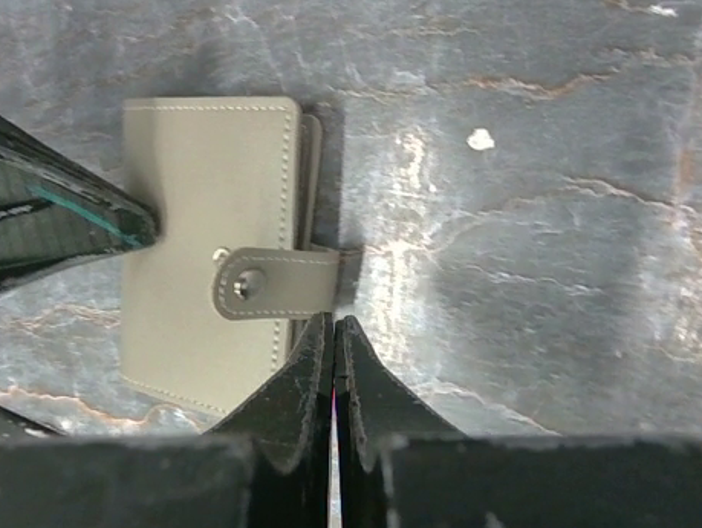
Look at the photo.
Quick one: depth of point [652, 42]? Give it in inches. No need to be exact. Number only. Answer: 6
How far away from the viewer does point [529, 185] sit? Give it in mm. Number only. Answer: 171
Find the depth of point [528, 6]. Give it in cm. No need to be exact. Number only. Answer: 17
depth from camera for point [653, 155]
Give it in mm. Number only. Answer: 158
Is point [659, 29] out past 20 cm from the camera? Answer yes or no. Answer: No
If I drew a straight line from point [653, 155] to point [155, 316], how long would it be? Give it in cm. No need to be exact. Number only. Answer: 17
